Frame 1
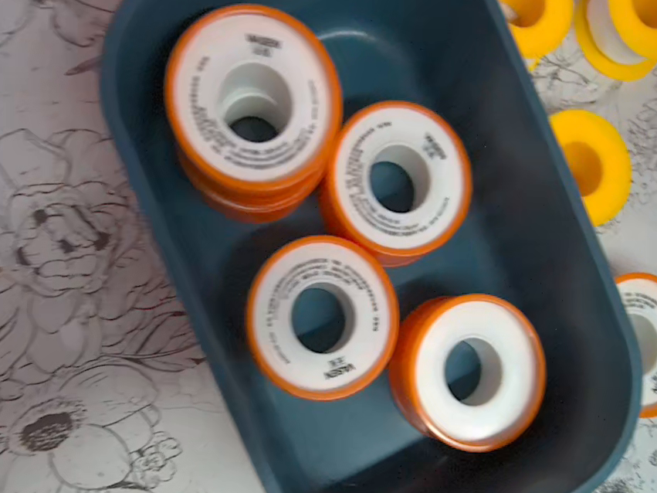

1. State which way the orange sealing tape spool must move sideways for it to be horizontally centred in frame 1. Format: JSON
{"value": "left"}
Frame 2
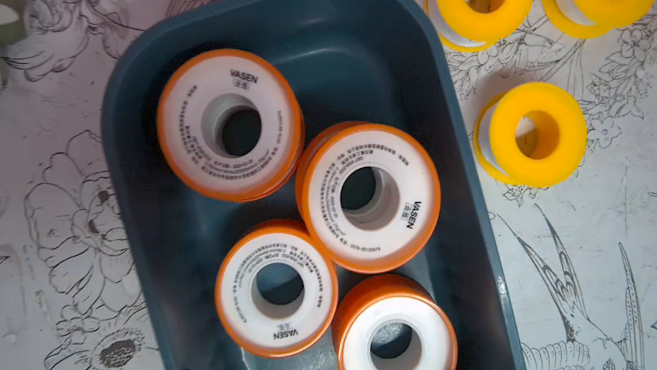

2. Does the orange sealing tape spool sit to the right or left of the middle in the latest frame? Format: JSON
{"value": "left"}
